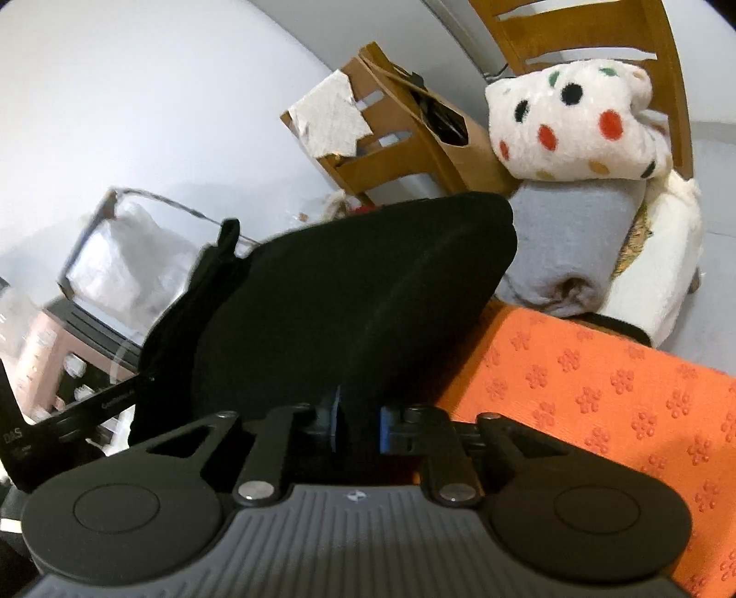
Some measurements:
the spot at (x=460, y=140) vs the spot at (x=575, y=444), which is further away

spot at (x=460, y=140)

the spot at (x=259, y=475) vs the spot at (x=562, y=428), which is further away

spot at (x=562, y=428)

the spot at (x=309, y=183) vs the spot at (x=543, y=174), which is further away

spot at (x=309, y=183)

